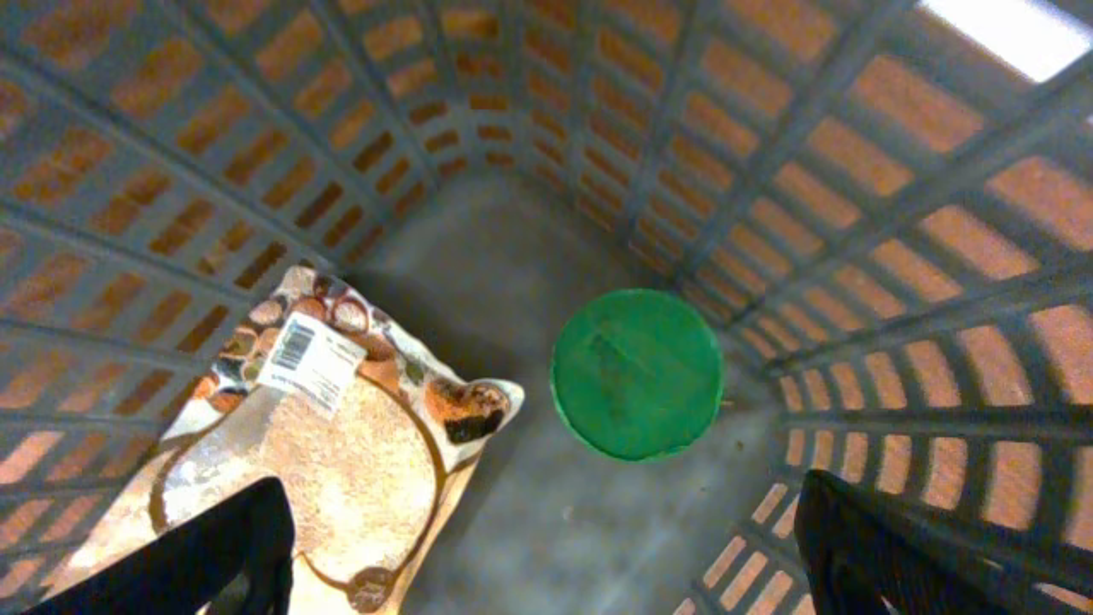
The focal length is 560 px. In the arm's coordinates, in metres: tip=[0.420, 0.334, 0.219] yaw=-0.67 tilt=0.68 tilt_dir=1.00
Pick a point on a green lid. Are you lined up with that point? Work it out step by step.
Green lid: at (636, 373)
Going straight down, the gripper lands at: (573, 456)
Gap right in the image: about 0.026 m
Gap up in the image: about 0.035 m
Image right, in the arm's axes = (cos(yaw), sin(yaw)) = (cos(-0.67), sin(-0.67)) = (0.784, -0.621)
Image up, in the arm's axes = (-sin(yaw), cos(yaw)) = (0.621, 0.784)
Move = gap right * image right + gap up * image up = 0.026 * (0.784, -0.621) + 0.035 * (0.621, 0.784) = (0.042, 0.011) m
New position = tip + move = (0.420, 0.334) + (0.042, 0.011) = (0.462, 0.345) m
Length of the move = sqrt(0.042^2 + 0.011^2) = 0.043 m
Lined up (within 0.02 m)? 0.043 >= 0.02, so no
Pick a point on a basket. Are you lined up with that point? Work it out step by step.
Basket: at (888, 255)
Going straight down, the gripper lands at: (573, 456)
Gap right in the image: about 0.091 m
Gap up in the image: about 0.061 m
Image right, in the arm's axes = (cos(yaw), sin(yaw)) = (cos(-0.67), sin(-0.67)) = (0.784, -0.621)
Image up, in the arm's axes = (-sin(yaw), cos(yaw)) = (0.621, 0.784)
Move = gap right * image right + gap up * image up = 0.091 * (0.784, -0.621) + 0.061 * (0.621, 0.784) = (0.109, -0.009) m
New position = tip + move = (0.420, 0.334) + (0.109, -0.009) = (0.529, 0.325) m
Length of the move = sqrt(0.109^2 + (-0.009)^2) = 0.109 m
Lined up (within 0.02 m)? 0.109 >= 0.02, so no
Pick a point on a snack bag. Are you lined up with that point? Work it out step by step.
Snack bag: at (327, 460)
Going straight down, the gripper lands at: (573, 456)
Gap right in the image: about -0.121 m
Gap up in the image: about -0.003 m
Image right, in the arm's axes = (cos(yaw), sin(yaw)) = (cos(-0.67), sin(-0.67)) = (0.784, -0.621)
Image up, in the arm's axes = (-sin(yaw), cos(yaw)) = (0.621, 0.784)
Move = gap right * image right + gap up * image up = -0.121 * (0.784, -0.621) + (-0.003) * (0.621, 0.784) = (-0.097, 0.073) m
New position = tip + move = (0.420, 0.334) + (-0.097, 0.073) = (0.323, 0.407) m
Length of the move = sqrt((-0.097)^2 + 0.073^2) = 0.121 m
Lined up (within 0.02 m)? 0.121 >= 0.02, so no
